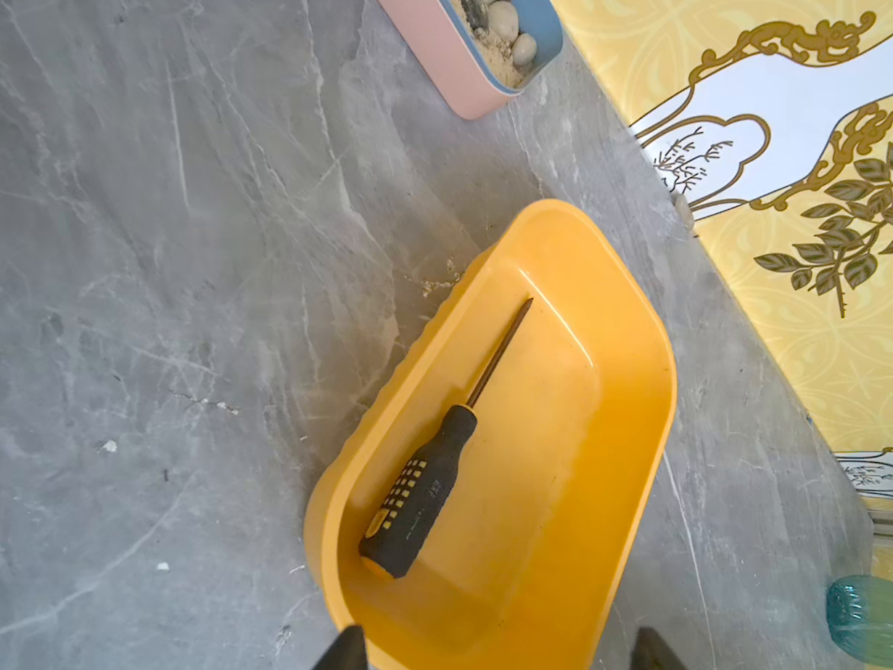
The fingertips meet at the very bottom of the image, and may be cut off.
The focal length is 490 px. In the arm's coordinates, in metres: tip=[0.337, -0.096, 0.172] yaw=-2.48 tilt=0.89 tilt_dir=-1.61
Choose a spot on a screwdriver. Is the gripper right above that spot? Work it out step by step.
Screwdriver: at (403, 520)
Spot straight below the gripper: (268, 546)
Offset right in the image: about 0.054 m
Offset up in the image: about 0.010 m
Image right, in the arm's axes = (cos(yaw), sin(yaw)) = (cos(-2.48), sin(-2.48)) = (-0.789, -0.614)
Image up, in the arm's axes = (-sin(yaw), cos(yaw)) = (0.614, -0.789)
Move = offset right * image right + offset up * image up = 0.054 * (-0.789, -0.614) + 0.010 * (0.614, -0.789) = (-0.036, -0.041) m
Target = tip + move = (0.337, -0.096) + (-0.036, -0.041) = (0.301, -0.137) m
Length of the move = sqrt((-0.036)^2 + (-0.041)^2) = 0.055 m
Lined up (within 0.02 m)? 0.055 >= 0.02, so no
